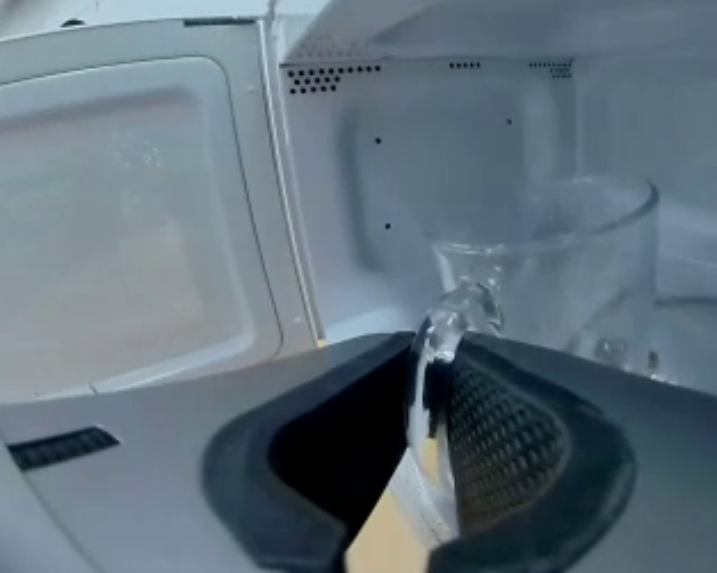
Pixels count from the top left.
<question>distance from camera to the spot at pixel (213,21) (cm)?</question>
<answer>14.8 cm.</answer>
<question>please estimate depth for the spot at pixel (478,418)
(Unit: cm)</question>
<answer>9.2 cm.</answer>
<question>farther from camera: the spot at pixel (172,62) or the spot at pixel (540,131)?</question>
<answer>The spot at pixel (540,131).</answer>
